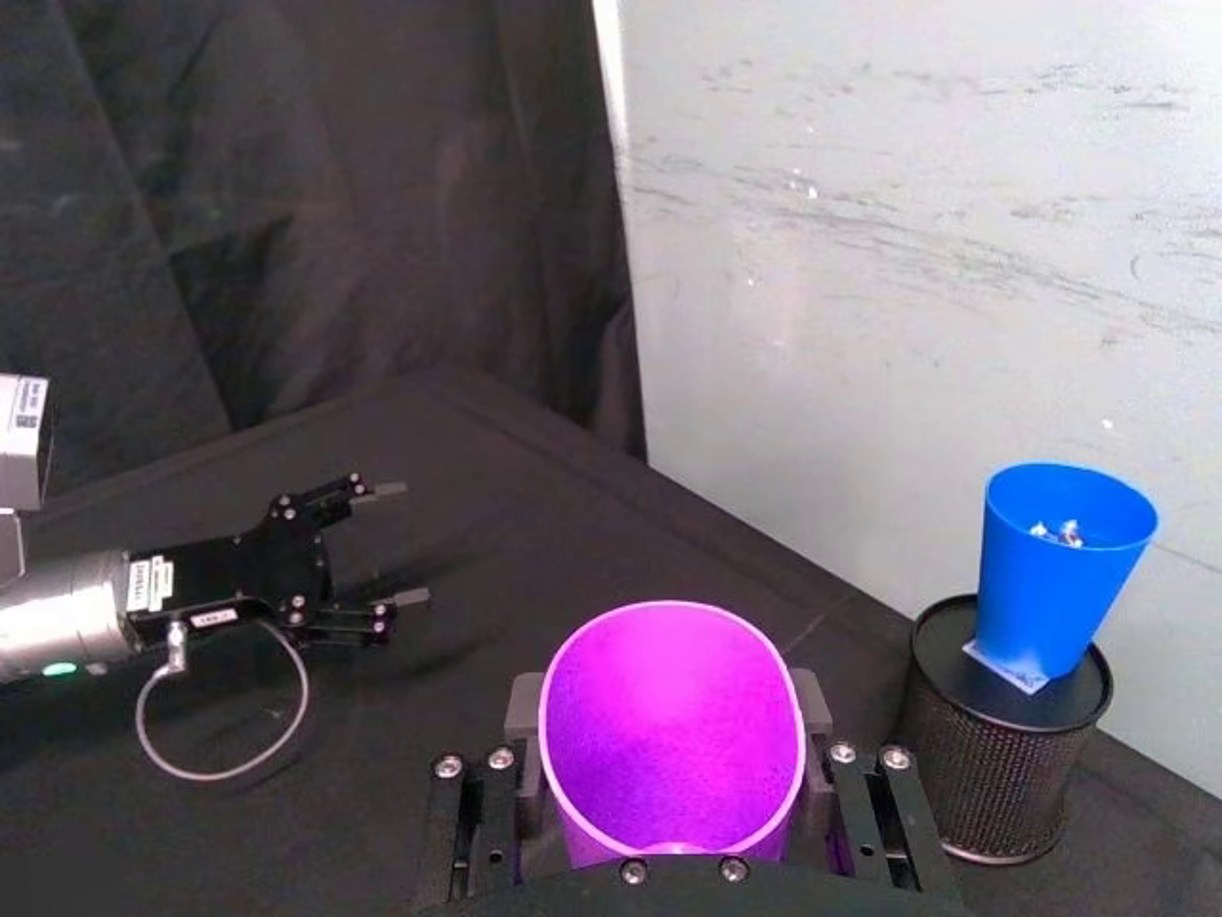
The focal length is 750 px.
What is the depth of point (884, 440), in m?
0.799
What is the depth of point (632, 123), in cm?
93.5
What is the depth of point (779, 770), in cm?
15.1
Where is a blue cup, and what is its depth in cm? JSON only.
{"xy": [1062, 556], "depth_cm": 28.8}
